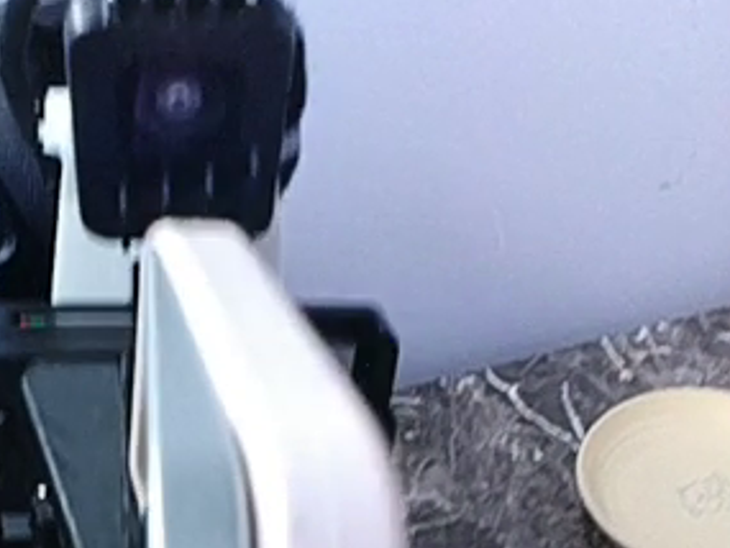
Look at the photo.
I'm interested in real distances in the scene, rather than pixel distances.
**Question:** Determine the distance from the point at column 590, row 103 to the point at column 697, row 446. A rough figure will do. Don't use digits.
**Answer:** Three hundred nine millimetres.

**Question:** How far do you reckon the point at column 65, row 359 is from the point at column 539, row 129? A rough figure will do. Don't use digits.
**Answer:** Six hundred forty-six millimetres.

**Question:** The point at column 539, row 129 is further than the point at column 65, row 359 by how much? A rough figure will do. Don't use digits.
**Answer:** Five hundred ninety-three millimetres.

**Question:** Say the depth of the point at column 697, row 446. A rough figure will do. Don't use digits.
**Answer:** Six hundred thirty-two millimetres.

